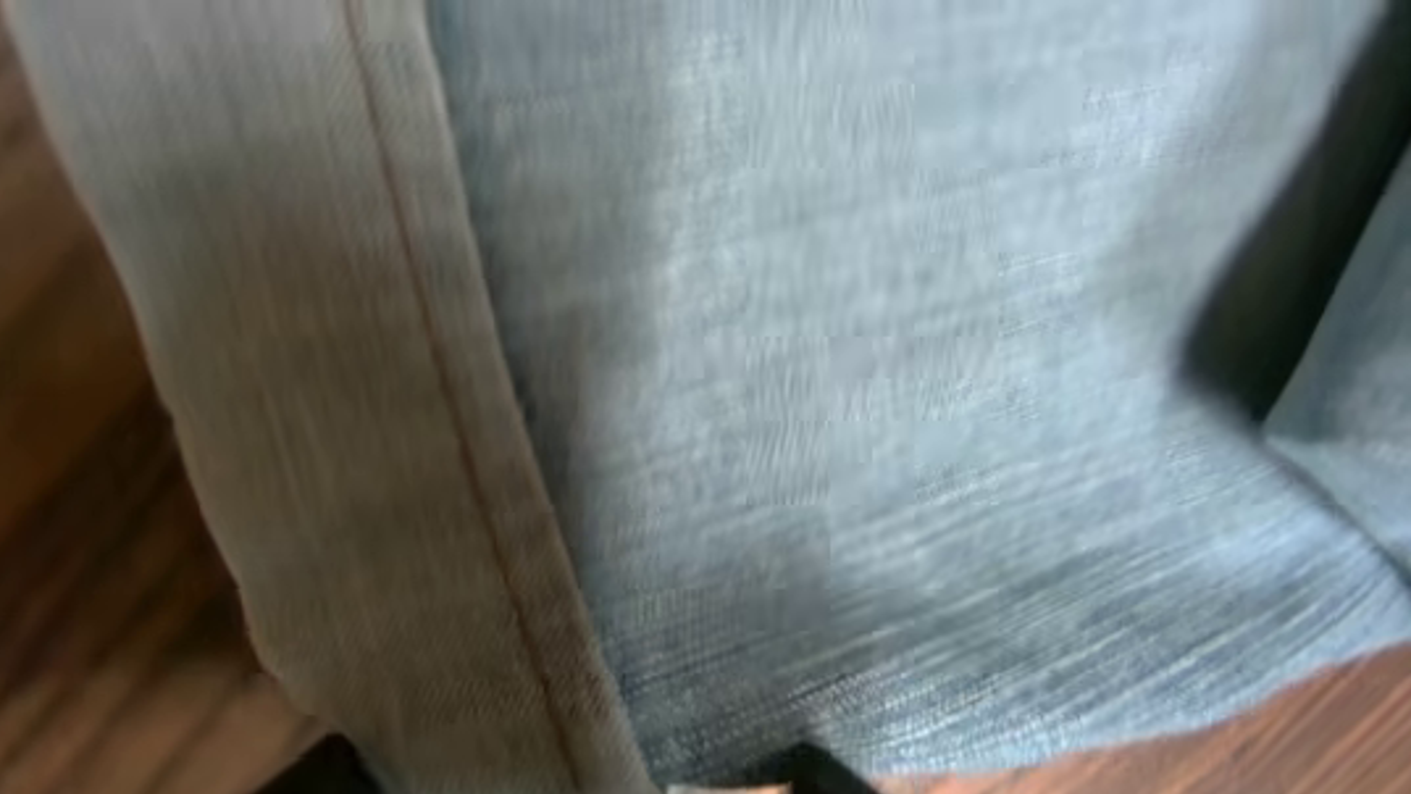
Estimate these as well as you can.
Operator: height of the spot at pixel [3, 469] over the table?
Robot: 0 millimetres
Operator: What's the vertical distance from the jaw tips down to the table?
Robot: 23 millimetres
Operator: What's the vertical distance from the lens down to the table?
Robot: 102 millimetres
